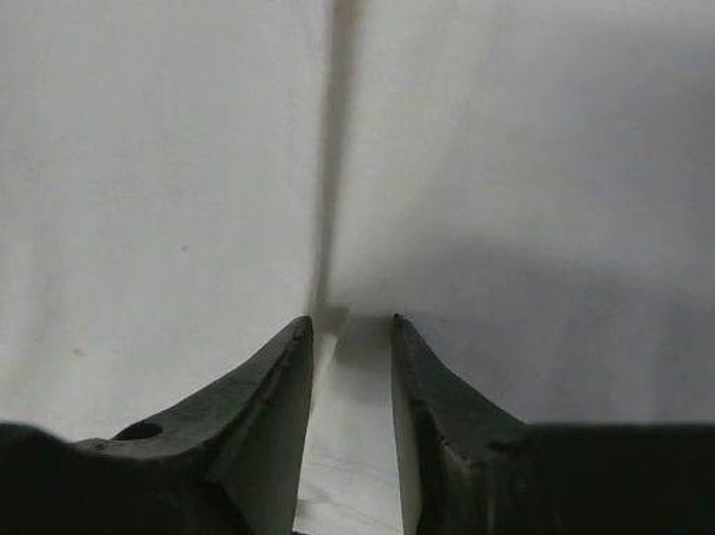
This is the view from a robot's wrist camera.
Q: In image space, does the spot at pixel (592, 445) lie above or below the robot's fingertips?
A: The spot at pixel (592, 445) appears below the robot's fingertips in the photo.
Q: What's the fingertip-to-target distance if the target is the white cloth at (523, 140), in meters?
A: 0.066 metres in a straight line.
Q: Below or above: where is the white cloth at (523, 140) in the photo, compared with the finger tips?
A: The white cloth at (523, 140) appears above the finger tips in the photo.
